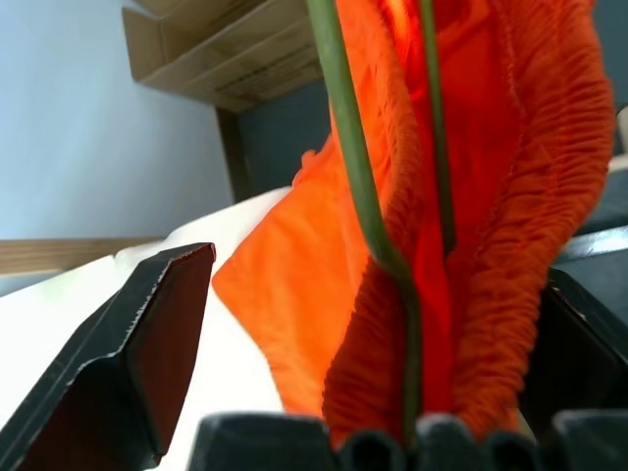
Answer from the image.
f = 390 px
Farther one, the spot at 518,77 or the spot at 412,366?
the spot at 518,77

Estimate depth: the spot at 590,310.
66 millimetres

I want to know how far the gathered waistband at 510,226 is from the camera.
74 millimetres

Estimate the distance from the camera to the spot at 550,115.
80 millimetres

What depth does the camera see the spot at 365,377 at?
68 millimetres

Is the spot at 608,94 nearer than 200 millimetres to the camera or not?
yep

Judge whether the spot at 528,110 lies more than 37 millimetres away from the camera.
yep

